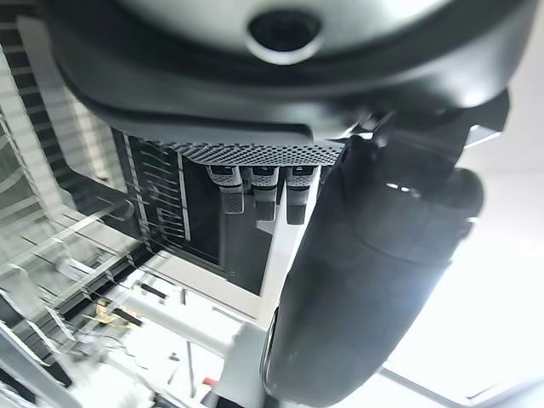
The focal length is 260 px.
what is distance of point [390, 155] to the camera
2.1 inches

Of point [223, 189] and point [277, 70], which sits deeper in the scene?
point [223, 189]

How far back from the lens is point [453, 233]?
2.2 inches

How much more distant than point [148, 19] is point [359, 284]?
0.9 inches

